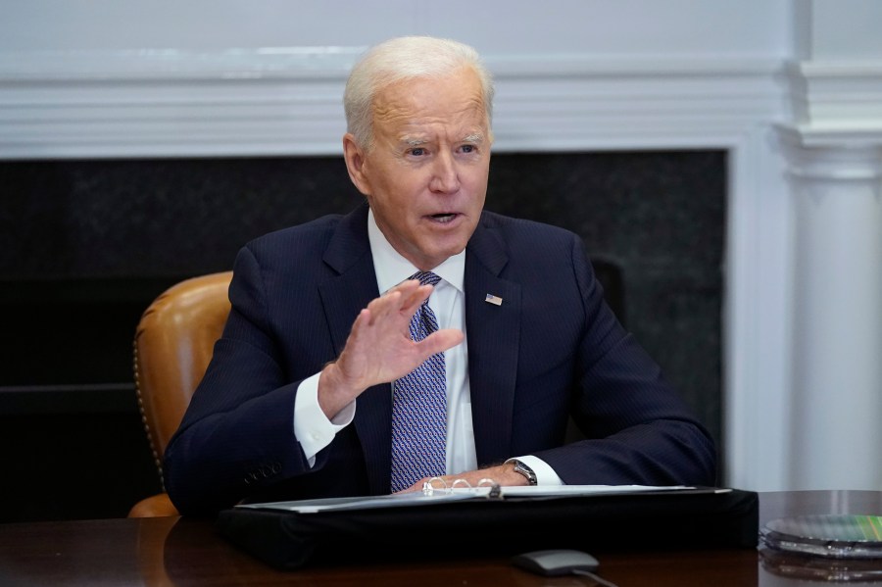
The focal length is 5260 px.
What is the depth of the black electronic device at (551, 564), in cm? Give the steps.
Endpoints: (517, 565), (597, 560)
Real size ≈ 8.4 cm
Size in the image = √((597 - 517)² + (565 - 560)²) = 80 px
Depth = focal length × real size / size in the image = 5260 × 8.4 / 80 = 552.3 cm
